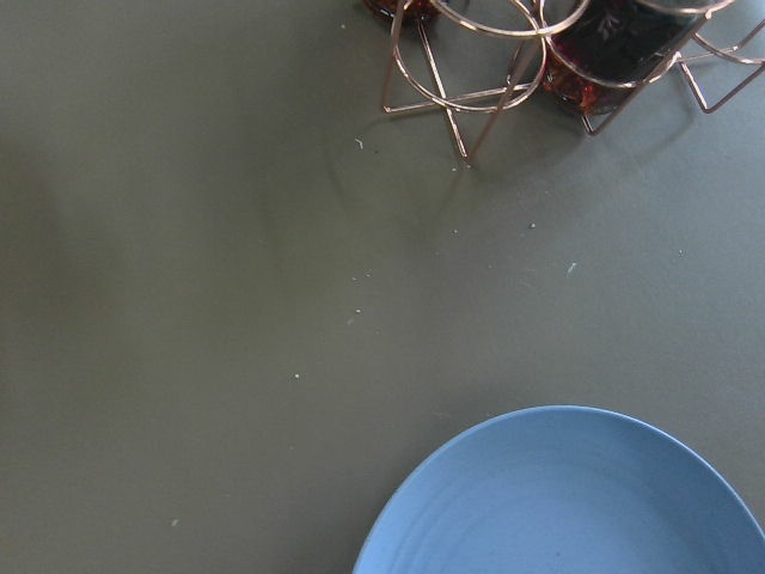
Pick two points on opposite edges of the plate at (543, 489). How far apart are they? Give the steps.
Actual size ≈ 17.4 cm
Edge pixels: (398, 489), (733, 489)
Apparent size = 733 - 398 = 335 px
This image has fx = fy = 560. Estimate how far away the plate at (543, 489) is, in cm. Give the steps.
Depth = focal length · actual size / apparent size = 560 · 17.4 / 335 = 29.1 cm
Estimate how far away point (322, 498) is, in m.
0.289
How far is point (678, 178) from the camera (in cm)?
36.6
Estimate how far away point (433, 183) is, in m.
0.344
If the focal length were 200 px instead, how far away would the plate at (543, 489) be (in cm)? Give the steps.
Depth = focal length · actual size / apparent size = 200 · 17.4 / 335 = 10.4 cm
